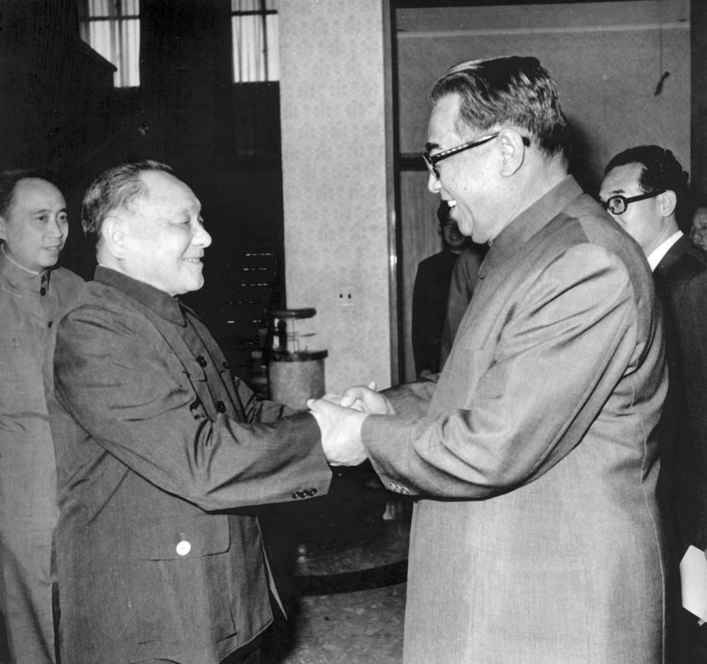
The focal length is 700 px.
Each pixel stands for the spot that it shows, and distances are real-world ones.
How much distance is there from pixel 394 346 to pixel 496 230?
13.0ft

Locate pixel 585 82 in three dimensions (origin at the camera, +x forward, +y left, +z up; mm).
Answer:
(7727, -2582, 2779)

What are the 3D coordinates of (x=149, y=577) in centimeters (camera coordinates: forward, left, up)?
(157, 46, -55)

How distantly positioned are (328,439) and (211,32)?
10240 millimetres

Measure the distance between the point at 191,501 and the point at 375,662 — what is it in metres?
2.07

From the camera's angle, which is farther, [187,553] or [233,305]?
[233,305]

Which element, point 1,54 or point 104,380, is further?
point 1,54

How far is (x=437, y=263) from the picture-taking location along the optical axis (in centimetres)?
541

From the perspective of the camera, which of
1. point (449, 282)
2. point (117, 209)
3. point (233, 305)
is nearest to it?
point (117, 209)

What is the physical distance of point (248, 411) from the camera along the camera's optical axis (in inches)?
85.4

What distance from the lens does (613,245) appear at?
1295 millimetres

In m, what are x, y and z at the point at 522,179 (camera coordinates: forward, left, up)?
(1.49, -0.36, 0.33)

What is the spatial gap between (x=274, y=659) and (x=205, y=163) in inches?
331

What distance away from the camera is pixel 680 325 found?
2361mm

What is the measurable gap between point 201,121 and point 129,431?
967 centimetres

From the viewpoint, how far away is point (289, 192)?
5.48 m

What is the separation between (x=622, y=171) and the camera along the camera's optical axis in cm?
296

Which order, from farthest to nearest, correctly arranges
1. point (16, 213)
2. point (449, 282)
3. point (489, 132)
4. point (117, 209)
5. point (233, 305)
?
point (233, 305), point (449, 282), point (16, 213), point (117, 209), point (489, 132)

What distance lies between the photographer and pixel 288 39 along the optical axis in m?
5.35

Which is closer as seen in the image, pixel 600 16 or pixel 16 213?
pixel 16 213

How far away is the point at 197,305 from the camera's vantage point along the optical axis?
24.7 feet

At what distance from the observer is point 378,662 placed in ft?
10.6

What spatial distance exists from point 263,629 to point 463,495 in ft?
2.43
